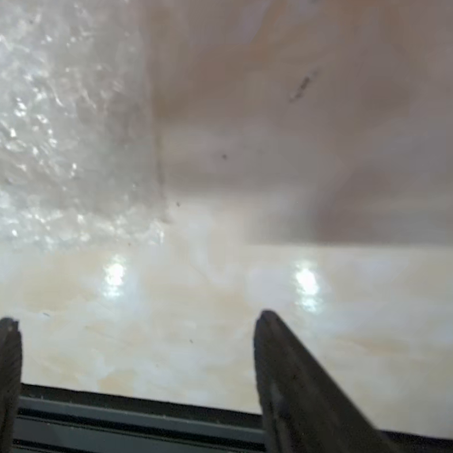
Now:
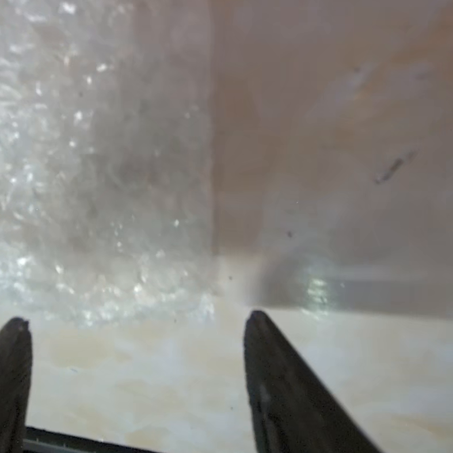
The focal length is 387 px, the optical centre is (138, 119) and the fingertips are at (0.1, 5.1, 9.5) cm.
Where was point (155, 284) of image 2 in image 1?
[111, 210]
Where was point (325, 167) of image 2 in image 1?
[246, 89]
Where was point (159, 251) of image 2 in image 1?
[111, 177]
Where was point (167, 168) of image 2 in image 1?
[112, 95]
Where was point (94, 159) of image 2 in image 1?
[49, 88]
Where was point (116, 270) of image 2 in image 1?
[74, 196]
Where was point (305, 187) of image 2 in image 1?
[232, 109]
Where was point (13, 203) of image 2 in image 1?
out of view
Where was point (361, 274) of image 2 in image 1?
[285, 193]
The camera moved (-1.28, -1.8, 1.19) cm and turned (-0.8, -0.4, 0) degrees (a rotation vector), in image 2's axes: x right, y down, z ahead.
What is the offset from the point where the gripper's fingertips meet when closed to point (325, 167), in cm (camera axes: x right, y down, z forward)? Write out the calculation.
In image 1: (246, 89)
Lens distortion: small
Without the rotation = (246, 89) rotated by (0.8, 0.4, 0) degrees = (249, 83)
Disparity in y = 83 - 167 = -84 px
Pixels from centre = 83 - 119 = -36 px
Depth = (focal length × move down - pixels from centre × move ahead) / disparity = (387 × (-1.8) - (-36) × 1.19) / (-84) = (-696.6 - (-42.84)) / (-84) = -653.76 / (-84) = 7.8 cm
Right of the camera = (x - centre x) × depth / focal length = (325 - 138) × 7.8 / 387 = 3.8 cm
Down from the camera = (y - centre y) × depth / focal length = (167 - 119) × 7.8 / 387 = 1.0 cm
From the fingertips = (right, down, depth) - fingertips = (3.8, 1.0, 7.8) - (0.1, 5.1, 9.5) = (3.7, -4.1, -1.7) cm
Is that point where the fingertips would close? no
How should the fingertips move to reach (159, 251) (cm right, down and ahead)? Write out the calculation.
In image 1: (111, 177)
Lens distortion: small
Without the rotation = (111, 177) rotated by (0.8, 0.4, 0) degrees = (114, 171)
Disparity in y = 171 - 251 = -80 px
Pixels from centre = 171 - 119 = 52 px
Depth = (focal length × move down - pixels from centre × move ahead) / disparity = (387 × (-1.8) - 52 × 1.19) / (-80) = (-696.6 - 61.88) / (-80) = -758.48 / (-80) = 9.5 cm
Right of the camera ≈ 0.5 cm
Down from the camera ≈ 3.0 cm
From the fingertips = (right, down, depth) - fingertips = (0.5, 3.0, 9.5) - (0.1, 5.1, 9.5) = (0.4, -2.1, 0.0) cm
Is that point where the fingertips would close? no
